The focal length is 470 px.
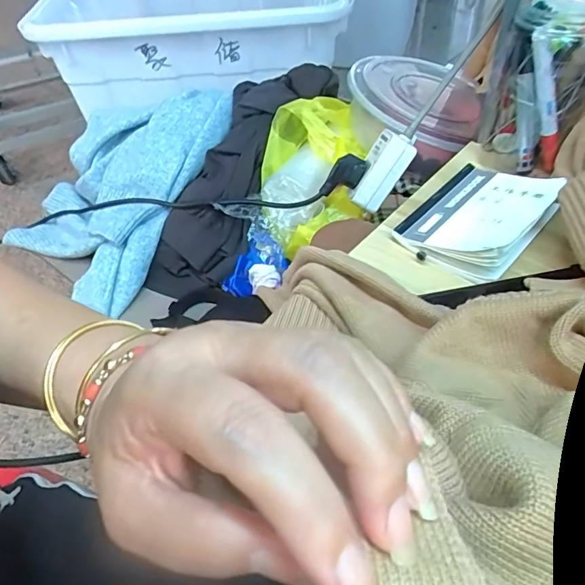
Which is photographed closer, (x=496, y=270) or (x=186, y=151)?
(x=496, y=270)

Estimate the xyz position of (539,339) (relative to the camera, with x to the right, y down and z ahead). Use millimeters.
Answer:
(156, 30, 296)

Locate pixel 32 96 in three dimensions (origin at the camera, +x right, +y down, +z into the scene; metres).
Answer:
(-1.118, -0.841, 2.023)

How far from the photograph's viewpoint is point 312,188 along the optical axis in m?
0.569

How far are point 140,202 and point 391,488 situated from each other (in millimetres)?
605

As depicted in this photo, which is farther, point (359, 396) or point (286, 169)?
point (286, 169)

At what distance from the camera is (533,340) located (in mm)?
296

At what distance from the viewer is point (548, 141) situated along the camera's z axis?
465mm

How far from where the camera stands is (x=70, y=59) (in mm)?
1050

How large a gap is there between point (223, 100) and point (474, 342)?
53.6 centimetres

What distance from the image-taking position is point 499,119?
0.484m

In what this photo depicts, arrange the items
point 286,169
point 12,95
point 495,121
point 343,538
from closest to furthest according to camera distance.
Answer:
point 343,538 < point 495,121 < point 286,169 < point 12,95

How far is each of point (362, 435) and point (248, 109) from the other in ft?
2.043

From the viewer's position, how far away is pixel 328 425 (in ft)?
0.381

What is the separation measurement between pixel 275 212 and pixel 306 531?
1.678ft

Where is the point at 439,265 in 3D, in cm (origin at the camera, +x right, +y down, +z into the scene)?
(12.9, -2.4, 41.2)

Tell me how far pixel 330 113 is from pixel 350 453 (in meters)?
0.593

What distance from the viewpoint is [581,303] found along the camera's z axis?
275mm

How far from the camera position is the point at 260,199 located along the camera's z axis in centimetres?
59.5

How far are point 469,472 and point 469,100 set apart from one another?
66.4 centimetres

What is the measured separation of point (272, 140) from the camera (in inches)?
23.76

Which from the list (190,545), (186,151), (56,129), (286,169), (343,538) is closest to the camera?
(343,538)
